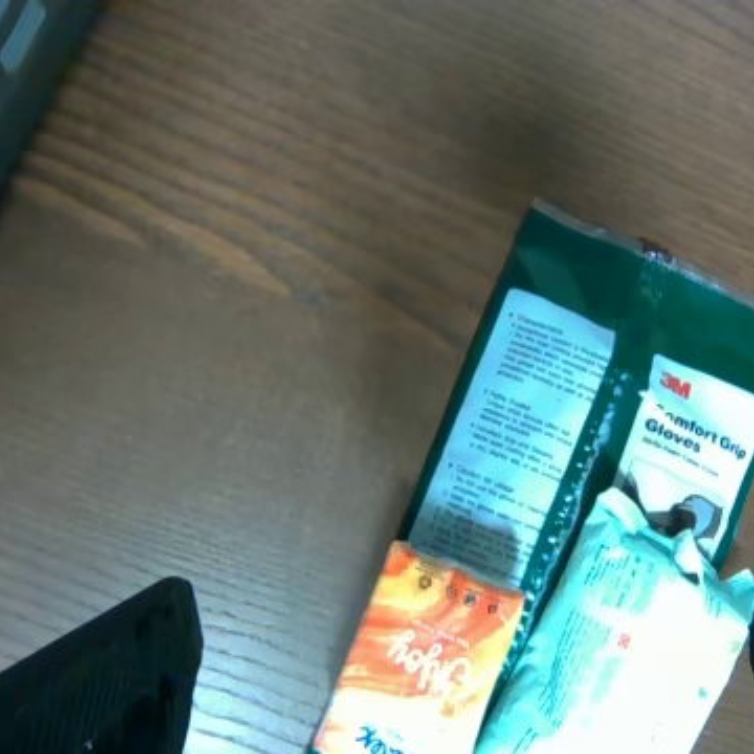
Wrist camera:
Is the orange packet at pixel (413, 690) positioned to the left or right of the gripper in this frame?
left
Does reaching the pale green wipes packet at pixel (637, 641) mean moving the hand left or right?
right
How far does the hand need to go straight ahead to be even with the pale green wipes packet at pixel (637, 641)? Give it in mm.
110 mm
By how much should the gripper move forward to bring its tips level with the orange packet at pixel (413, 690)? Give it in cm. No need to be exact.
9 cm
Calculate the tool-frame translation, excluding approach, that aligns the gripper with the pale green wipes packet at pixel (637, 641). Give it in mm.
right: 62 mm, down: 123 mm
